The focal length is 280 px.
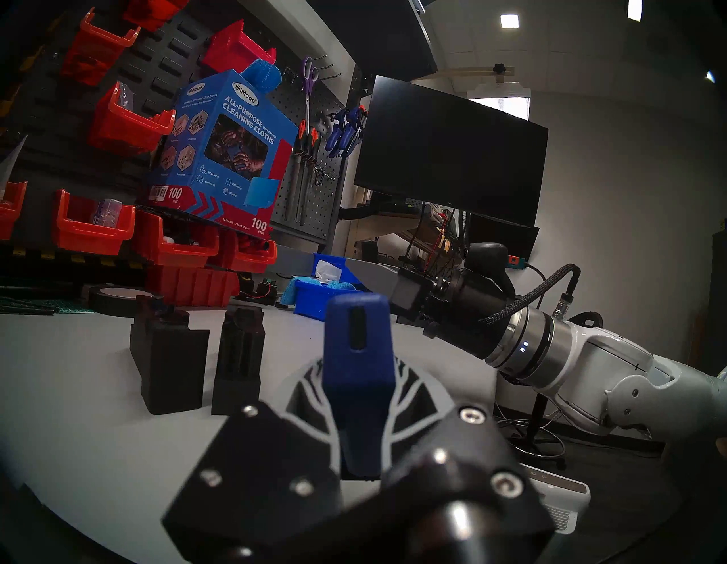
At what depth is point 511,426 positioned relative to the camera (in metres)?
1.908

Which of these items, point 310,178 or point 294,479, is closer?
point 294,479

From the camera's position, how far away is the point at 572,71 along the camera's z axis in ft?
6.184

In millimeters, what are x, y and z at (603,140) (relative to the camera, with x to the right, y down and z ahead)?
(2144, -1274, 2024)

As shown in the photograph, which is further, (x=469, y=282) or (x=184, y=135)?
(x=184, y=135)

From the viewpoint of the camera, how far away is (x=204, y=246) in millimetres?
451

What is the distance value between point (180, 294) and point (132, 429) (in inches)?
15.32

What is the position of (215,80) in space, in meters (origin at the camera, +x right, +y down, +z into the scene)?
(-0.236, -0.325, 0.384)

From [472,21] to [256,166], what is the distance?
248.4 cm

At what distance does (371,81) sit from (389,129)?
0.410 meters

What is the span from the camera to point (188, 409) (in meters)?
0.173

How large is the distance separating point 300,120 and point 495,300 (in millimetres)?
808

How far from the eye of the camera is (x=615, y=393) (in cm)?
21.2

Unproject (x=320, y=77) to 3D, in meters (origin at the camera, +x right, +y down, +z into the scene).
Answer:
(-0.164, -0.794, 0.979)

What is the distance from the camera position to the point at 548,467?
1484mm

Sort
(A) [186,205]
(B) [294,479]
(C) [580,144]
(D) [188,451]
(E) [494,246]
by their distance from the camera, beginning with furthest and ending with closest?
(C) [580,144], (A) [186,205], (E) [494,246], (D) [188,451], (B) [294,479]

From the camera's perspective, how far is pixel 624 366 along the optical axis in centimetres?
21.6

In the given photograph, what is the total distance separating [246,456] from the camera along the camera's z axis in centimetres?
6.2

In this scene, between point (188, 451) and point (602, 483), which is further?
point (602, 483)

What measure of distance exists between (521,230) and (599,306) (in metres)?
0.902

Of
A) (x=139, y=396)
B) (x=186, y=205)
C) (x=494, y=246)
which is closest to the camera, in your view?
(x=139, y=396)

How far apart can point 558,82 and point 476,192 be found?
2.471 metres

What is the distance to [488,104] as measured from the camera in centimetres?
118.6
